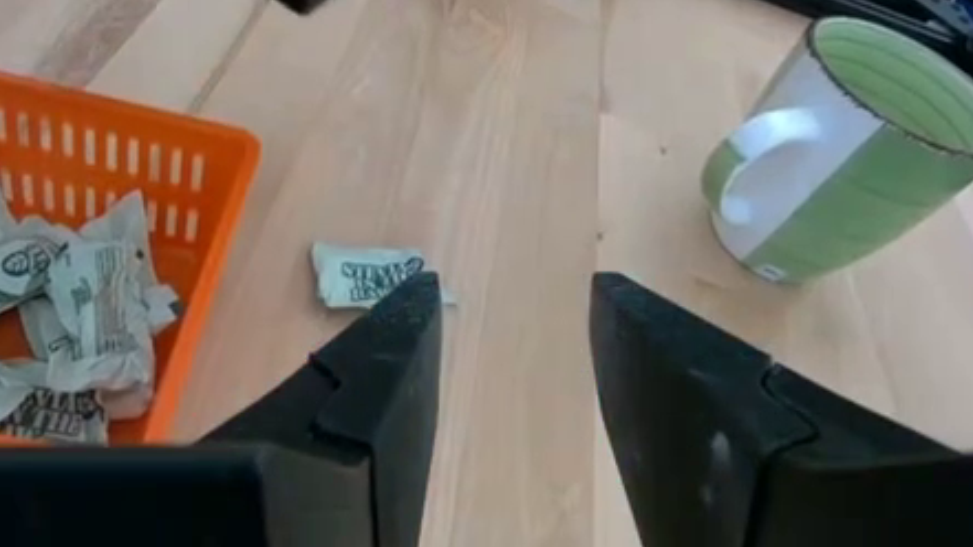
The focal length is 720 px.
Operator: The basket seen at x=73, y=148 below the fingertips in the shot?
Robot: no
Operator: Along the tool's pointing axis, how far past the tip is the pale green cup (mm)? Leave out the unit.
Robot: 159
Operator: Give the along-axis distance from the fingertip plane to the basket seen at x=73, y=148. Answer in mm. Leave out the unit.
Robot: 125
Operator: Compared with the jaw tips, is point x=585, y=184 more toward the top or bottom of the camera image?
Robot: top
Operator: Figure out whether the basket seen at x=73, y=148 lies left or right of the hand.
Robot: left
